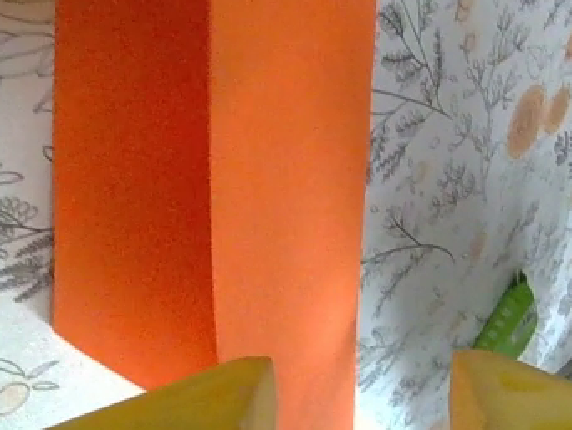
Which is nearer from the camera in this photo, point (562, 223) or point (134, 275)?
point (134, 275)

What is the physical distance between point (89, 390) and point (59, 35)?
9.1cm

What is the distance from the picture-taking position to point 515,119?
0.306 metres

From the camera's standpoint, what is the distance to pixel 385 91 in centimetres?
21.6

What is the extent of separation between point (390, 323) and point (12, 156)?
194 mm

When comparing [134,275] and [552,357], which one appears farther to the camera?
[552,357]

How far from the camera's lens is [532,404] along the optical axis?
0.242 ft

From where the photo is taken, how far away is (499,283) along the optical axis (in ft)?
1.243

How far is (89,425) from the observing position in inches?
3.02

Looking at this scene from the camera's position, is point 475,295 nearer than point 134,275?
No

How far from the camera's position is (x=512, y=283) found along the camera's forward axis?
39.7 cm

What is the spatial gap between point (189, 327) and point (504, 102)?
8.13 inches

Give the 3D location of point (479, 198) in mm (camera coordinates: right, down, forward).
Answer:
(94, -8, 310)

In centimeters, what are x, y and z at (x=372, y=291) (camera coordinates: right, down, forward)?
(3.5, 3.1, 26.5)

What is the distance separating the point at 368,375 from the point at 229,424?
0.228 metres

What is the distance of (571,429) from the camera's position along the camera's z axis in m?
0.071

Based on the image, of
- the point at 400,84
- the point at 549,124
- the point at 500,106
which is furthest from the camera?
the point at 549,124

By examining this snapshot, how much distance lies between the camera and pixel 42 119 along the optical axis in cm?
13.4

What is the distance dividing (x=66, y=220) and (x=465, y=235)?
218 mm

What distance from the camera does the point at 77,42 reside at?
126 millimetres

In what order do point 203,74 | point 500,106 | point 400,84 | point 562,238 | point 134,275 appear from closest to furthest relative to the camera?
point 203,74
point 134,275
point 400,84
point 500,106
point 562,238

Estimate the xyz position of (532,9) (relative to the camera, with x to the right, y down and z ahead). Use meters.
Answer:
(0.110, -0.091, 0.273)
